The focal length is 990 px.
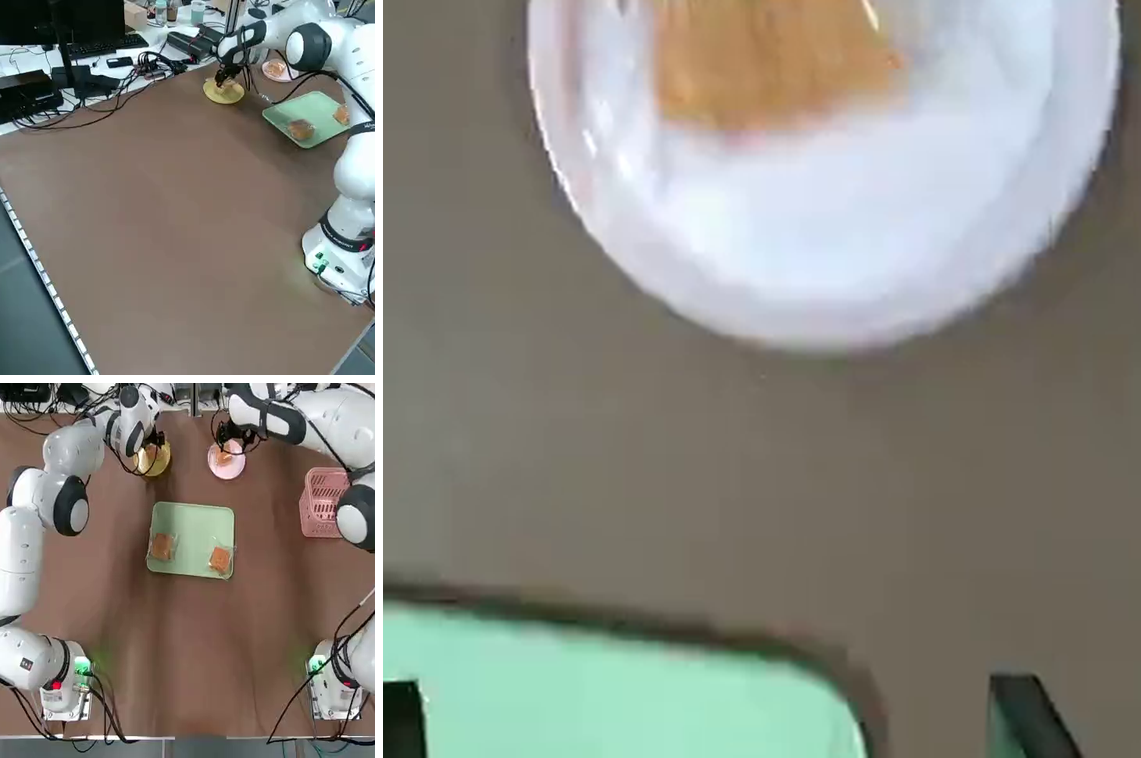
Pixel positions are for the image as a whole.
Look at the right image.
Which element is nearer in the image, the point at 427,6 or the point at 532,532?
the point at 427,6

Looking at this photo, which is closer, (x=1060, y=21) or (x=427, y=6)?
(x=1060, y=21)

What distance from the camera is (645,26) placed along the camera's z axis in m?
0.322

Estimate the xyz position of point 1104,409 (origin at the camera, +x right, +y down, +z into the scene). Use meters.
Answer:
(0.116, 0.010, 0.336)

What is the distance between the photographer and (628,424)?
0.353 m

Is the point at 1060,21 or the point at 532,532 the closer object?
the point at 1060,21

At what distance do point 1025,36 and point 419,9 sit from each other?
20.3 centimetres

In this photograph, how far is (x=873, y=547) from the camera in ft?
1.157

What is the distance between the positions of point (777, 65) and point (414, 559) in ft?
0.730

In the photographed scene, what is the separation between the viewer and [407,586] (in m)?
0.373

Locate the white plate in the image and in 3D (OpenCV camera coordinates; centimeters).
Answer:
[971,208], at (6.8, -5.6, 31.9)

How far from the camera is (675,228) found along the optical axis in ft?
1.089

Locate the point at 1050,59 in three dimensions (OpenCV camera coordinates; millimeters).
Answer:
(91, -101, 307)

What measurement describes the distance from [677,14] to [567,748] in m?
0.268

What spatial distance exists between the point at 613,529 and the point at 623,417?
42 mm

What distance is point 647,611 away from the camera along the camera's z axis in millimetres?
365

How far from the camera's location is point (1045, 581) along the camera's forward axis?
0.349 m

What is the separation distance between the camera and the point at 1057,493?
34.3 centimetres
